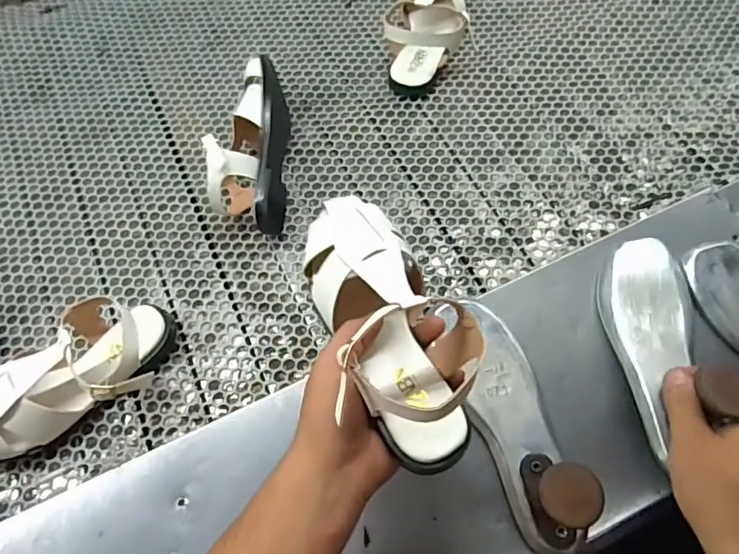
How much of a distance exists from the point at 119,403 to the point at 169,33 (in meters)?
0.597

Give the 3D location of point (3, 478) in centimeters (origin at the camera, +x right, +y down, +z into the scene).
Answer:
(-38.0, 20.9, 55.3)

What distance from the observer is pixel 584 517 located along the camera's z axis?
0.386 meters

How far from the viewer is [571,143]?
69.5cm

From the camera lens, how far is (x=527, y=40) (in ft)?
2.579

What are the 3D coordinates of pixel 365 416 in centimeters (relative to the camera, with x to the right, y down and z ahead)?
(-0.3, 10.2, 38.9)

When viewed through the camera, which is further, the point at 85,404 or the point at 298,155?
the point at 298,155

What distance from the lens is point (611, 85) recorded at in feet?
2.402

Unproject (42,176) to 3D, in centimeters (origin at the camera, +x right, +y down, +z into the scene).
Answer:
(-44.8, -13.7, 73.1)

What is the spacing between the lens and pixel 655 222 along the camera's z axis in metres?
0.601

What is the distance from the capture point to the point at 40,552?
489mm

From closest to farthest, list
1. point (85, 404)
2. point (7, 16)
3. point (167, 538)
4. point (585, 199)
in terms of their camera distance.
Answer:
1. point (167, 538)
2. point (85, 404)
3. point (585, 199)
4. point (7, 16)

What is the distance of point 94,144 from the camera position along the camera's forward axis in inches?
29.61

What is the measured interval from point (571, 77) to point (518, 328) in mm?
403

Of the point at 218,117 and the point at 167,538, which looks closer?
the point at 167,538

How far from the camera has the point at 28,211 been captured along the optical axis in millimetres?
710

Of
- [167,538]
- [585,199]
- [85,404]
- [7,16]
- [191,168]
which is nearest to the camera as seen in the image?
[167,538]

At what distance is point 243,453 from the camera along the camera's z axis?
0.515 meters

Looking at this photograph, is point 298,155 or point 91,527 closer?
point 91,527

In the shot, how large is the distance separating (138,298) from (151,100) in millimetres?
326

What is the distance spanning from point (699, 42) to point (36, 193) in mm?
947

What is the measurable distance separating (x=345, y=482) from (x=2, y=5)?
1018 millimetres

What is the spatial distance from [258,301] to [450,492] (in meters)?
0.296
